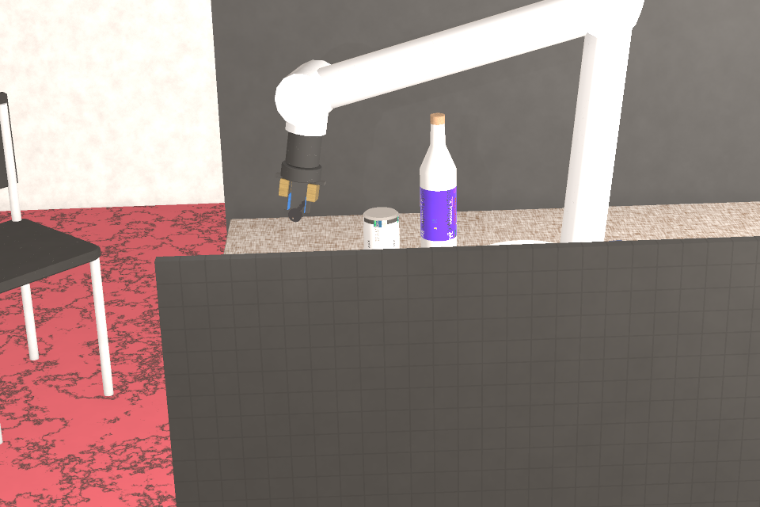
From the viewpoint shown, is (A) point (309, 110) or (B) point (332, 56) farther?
(B) point (332, 56)

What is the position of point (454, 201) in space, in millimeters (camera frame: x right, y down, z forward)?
(153, -107, 2850)

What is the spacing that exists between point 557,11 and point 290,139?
0.543 meters

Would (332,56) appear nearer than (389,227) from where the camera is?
No

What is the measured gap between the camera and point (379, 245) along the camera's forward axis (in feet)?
9.240

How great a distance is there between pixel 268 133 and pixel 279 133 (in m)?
0.025

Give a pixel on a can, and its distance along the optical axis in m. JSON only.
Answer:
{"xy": [381, 228], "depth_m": 2.803}

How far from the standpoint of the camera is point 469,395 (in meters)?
2.066

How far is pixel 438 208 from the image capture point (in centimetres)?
283.7

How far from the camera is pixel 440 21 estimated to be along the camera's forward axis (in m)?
2.991

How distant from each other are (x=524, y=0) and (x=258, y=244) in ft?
2.567

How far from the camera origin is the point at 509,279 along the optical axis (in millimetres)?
1999

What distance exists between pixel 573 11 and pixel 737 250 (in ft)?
1.675

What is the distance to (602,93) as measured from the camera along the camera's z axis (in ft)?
7.497

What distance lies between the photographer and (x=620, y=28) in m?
2.223

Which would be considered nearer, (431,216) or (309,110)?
(309,110)

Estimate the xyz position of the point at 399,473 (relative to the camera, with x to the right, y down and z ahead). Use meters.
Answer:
(0.030, 0.337, 2.110)

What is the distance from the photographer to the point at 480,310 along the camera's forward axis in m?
2.016
